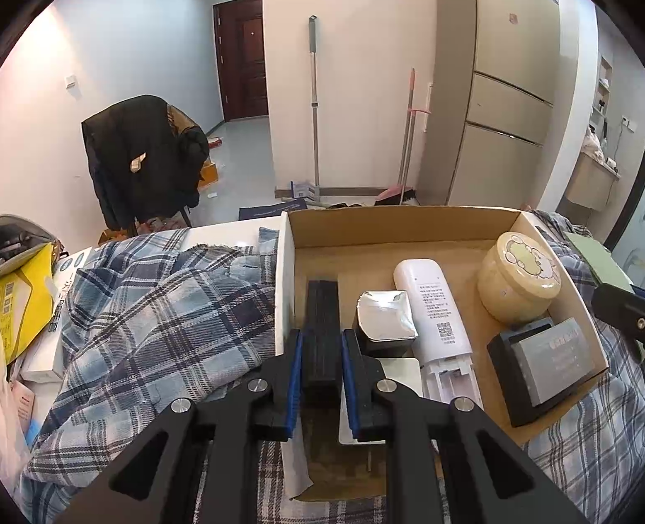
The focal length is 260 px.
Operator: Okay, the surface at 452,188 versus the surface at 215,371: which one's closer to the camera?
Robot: The surface at 215,371
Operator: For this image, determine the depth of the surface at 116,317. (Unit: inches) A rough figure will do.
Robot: 6 inches
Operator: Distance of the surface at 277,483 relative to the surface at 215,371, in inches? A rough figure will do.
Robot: 3 inches
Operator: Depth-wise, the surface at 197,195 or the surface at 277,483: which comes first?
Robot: The surface at 277,483
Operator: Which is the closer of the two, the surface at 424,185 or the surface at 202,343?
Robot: The surface at 202,343
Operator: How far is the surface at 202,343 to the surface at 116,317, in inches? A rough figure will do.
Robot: 3 inches
